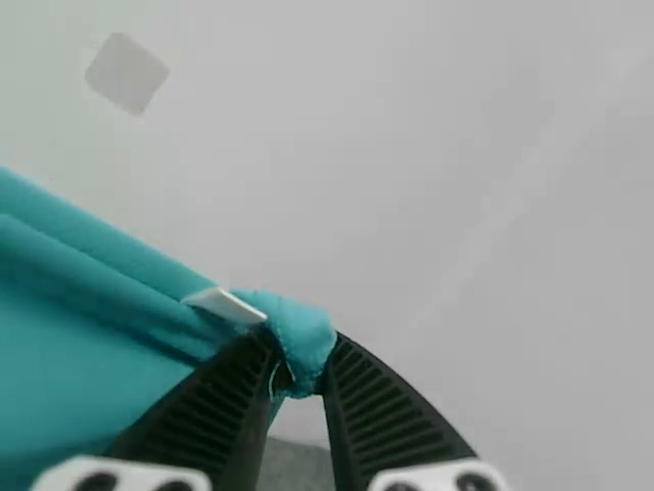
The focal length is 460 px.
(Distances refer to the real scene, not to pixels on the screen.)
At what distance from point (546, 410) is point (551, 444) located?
38 mm

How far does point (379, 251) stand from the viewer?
0.64 meters

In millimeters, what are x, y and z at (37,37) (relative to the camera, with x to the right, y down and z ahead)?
(-264, -184, 404)

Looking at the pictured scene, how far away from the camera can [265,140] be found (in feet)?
1.68

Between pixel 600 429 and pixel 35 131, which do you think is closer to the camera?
pixel 35 131

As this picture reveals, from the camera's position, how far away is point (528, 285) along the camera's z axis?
62.1 centimetres

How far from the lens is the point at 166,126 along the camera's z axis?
0.47m

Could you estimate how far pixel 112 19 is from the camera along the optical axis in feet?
1.37

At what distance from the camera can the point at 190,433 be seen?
0.280ft

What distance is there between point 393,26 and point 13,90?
380 mm

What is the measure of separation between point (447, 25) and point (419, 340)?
440mm

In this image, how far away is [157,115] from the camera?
18.37 inches

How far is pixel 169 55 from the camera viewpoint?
17.59 inches

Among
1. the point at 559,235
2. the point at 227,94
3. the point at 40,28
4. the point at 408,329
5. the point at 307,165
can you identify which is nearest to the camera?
the point at 40,28

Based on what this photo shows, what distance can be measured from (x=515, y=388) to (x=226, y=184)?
1.453 feet

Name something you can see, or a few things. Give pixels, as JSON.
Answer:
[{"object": "teal shirt", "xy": [93, 327]}, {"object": "small white label", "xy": [226, 303]}]

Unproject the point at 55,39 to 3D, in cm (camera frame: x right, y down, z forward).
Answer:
(-25.1, -18.4, 40.9)

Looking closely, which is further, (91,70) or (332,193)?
(332,193)
